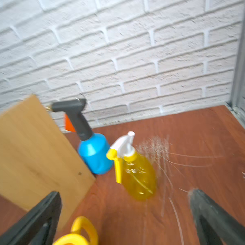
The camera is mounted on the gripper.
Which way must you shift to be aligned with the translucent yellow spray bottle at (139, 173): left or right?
right
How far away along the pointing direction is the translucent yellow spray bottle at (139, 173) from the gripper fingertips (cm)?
17.0
